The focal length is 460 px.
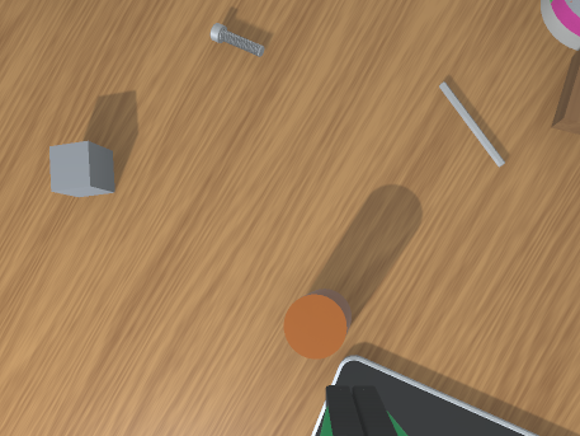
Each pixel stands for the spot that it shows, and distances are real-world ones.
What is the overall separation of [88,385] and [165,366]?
0.06 meters

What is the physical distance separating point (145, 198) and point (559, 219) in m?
0.28

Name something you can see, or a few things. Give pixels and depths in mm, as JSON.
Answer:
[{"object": "bolt", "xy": [235, 40], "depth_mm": 324}, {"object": "cylinder", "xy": [317, 323], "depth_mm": 255}]

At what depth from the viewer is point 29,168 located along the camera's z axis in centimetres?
35.5

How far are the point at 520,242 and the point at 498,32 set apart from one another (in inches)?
5.43

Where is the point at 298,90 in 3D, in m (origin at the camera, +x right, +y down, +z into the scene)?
(0.006, -0.089, 0.321)

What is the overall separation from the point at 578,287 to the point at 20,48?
0.43 metres

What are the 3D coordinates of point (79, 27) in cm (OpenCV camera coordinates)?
(-16.2, -14.7, 35.8)

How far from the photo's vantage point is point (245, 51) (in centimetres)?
33.1

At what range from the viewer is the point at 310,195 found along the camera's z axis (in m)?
0.31

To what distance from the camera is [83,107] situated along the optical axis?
0.35 meters

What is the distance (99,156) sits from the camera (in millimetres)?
326

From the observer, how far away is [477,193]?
0.962 ft

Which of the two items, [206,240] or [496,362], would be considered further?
[206,240]

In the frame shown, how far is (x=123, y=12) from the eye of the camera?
0.35 metres

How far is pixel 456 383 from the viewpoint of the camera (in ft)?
0.94
